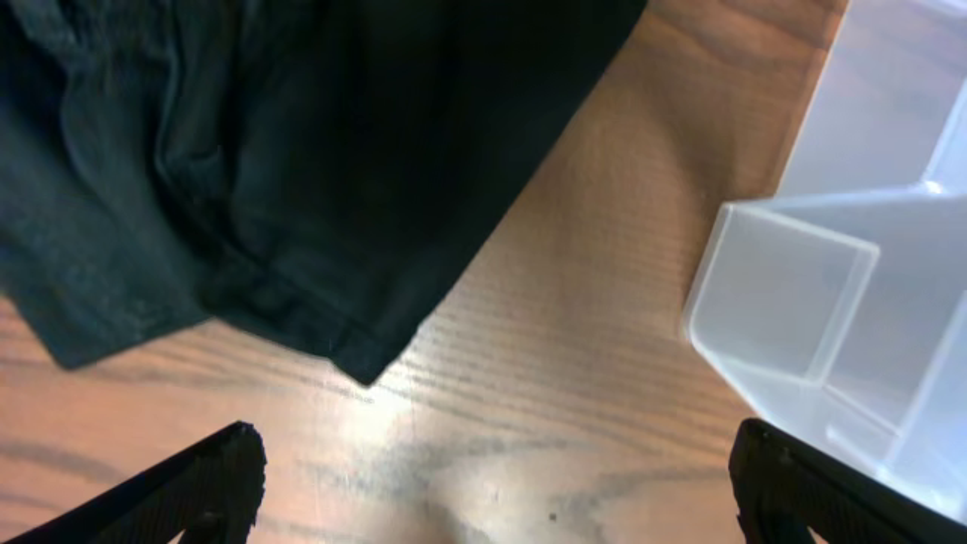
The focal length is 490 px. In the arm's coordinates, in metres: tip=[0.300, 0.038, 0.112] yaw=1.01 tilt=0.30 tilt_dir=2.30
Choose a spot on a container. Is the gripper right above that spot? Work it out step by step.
Container: at (827, 309)
Where the gripper would land: (461, 302)
Gap right in the image ≈ 0.171 m
Gap up in the image ≈ -0.004 m
Image right, in the arm's axes = (cos(yaw), sin(yaw)) = (cos(1.01), sin(1.01)) = (0.532, 0.847)
Image up, in the arm's axes = (-sin(yaw), cos(yaw)) = (-0.847, 0.532)
Move = gap right × image right + gap up × image up = 0.171 × (0.532, 0.847) + (-0.004) × (-0.847, 0.532) = (0.094, 0.143) m
New position = tip + move = (0.300, 0.038) + (0.094, 0.143) = (0.394, 0.181) m
Length of the move = √(0.094² + 0.143²) = 0.171 m
Lined up (within 0.02 m)? 0.171 ≥ 0.02, so no
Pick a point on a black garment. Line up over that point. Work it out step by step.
Black garment: at (274, 153)
Where the gripper would land: (461, 302)
Gap right in the image ≈ -0.060 m
Gap up in the image ≈ 0.059 m
Image right, in the arm's axes = (cos(yaw), sin(yaw)) = (cos(1.01), sin(1.01)) = (0.532, 0.847)
Image up, in the arm's axes = (-sin(yaw), cos(yaw)) = (-0.847, 0.532)
Move = gap right × image right + gap up × image up = -0.060 × (0.532, 0.847) + 0.059 × (-0.847, 0.532) = (-0.082, -0.019) m
New position = tip + move = (0.300, 0.038) + (-0.082, -0.019) = (0.218, 0.019) m
Length of the move = √((-0.082)² + (-0.019)²) = 0.084 m
Lined up already (within 0.02 m)? 0.084 ≥ 0.02, so no
